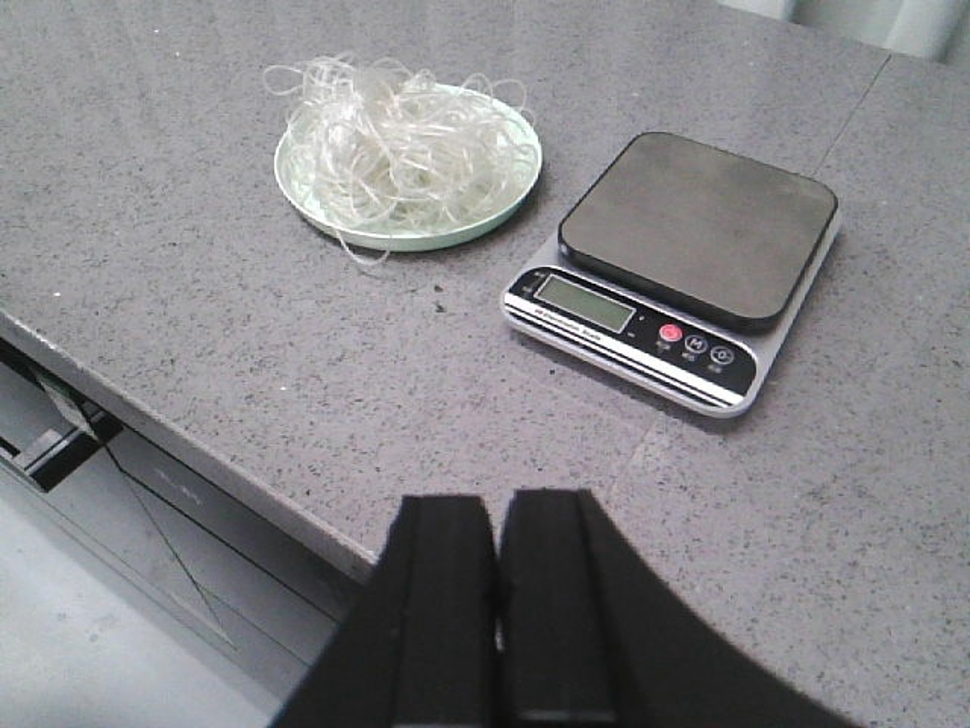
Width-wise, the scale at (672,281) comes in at 14.1 cm.
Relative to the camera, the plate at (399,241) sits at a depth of 46.3 cm.
